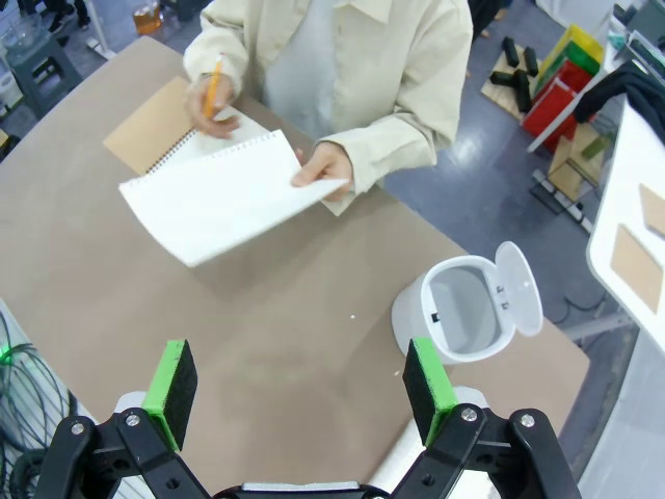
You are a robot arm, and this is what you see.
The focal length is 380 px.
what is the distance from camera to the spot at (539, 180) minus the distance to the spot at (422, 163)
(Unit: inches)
~47.6 inches

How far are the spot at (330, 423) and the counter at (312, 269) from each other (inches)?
~9.2 inches

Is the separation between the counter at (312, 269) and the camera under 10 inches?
No

